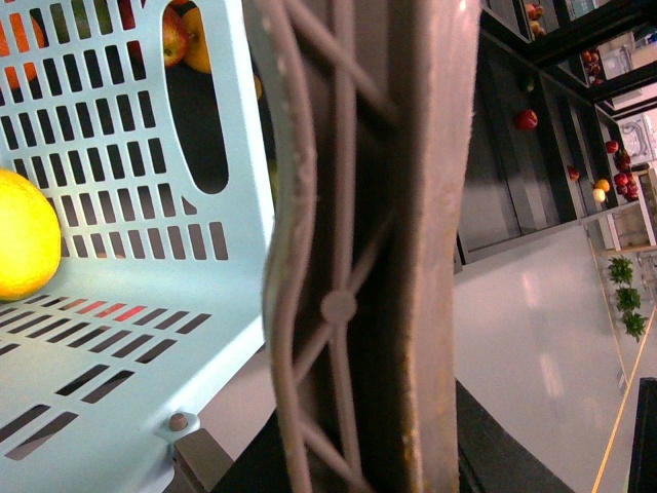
Do you have the light blue basket in sight?
yes
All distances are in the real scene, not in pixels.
How much distance lies between point (105,106) and point (109,371), point to point?
roughly 161 mm
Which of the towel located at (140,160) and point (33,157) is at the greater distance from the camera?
I can't see the towel here.
